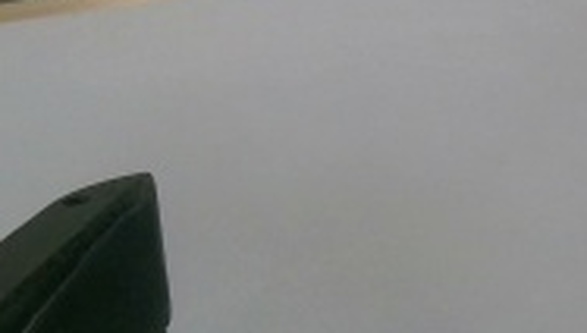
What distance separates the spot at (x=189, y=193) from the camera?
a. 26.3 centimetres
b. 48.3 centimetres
a

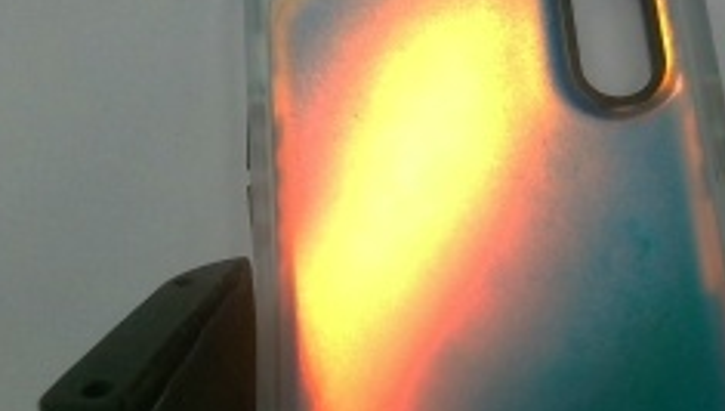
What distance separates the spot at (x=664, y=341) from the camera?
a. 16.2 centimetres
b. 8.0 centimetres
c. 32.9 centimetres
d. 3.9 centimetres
b

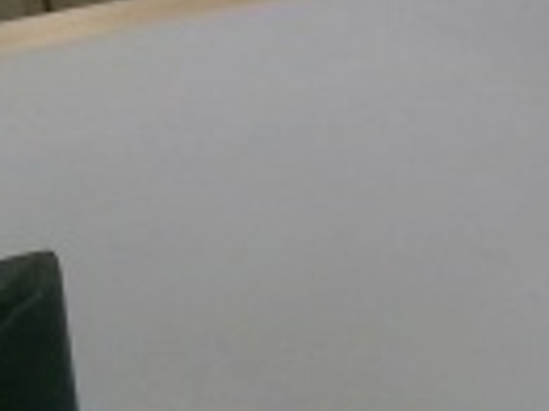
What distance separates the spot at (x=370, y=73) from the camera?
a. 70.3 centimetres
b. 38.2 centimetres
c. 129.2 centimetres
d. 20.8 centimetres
b

